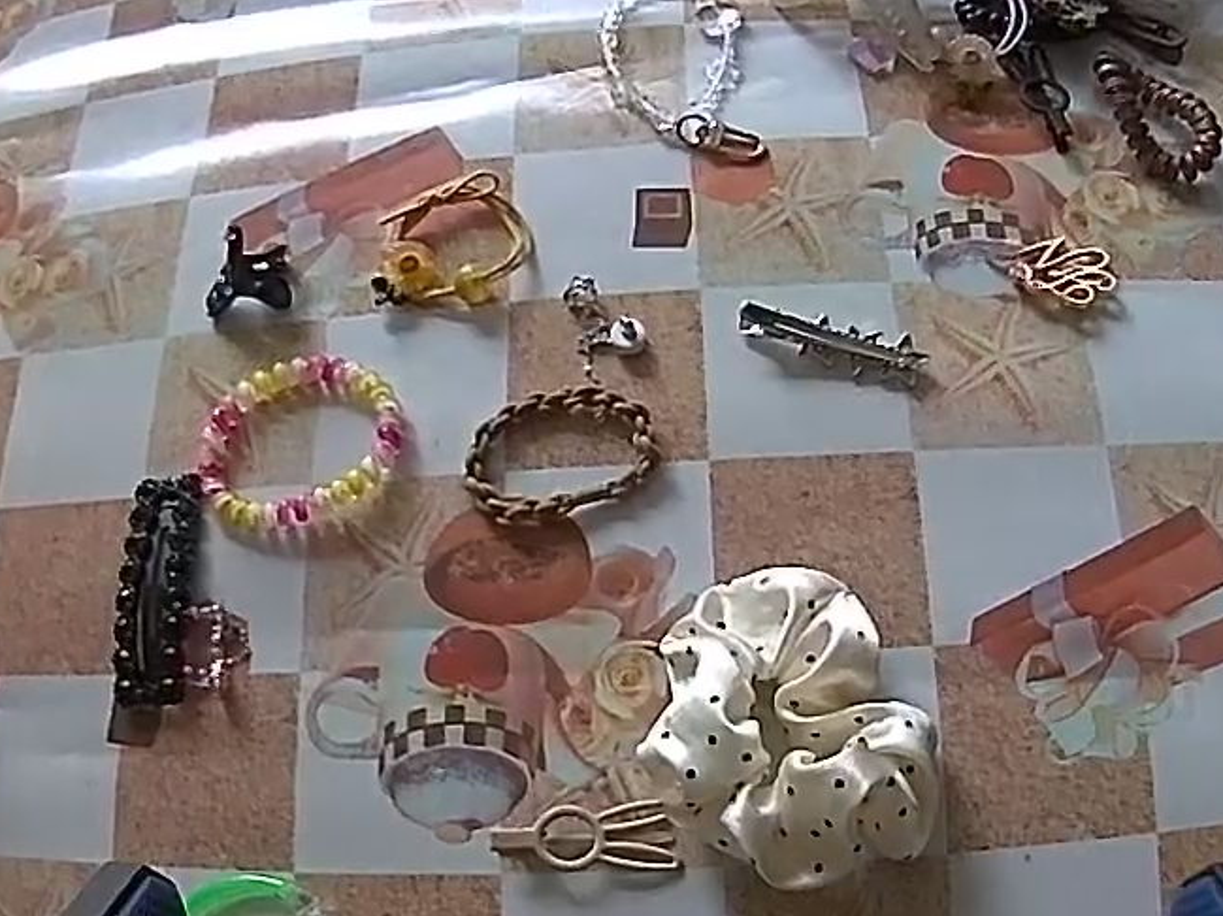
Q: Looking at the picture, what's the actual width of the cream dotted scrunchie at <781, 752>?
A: 68 millimeters
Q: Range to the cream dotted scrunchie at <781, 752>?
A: 307 millimeters
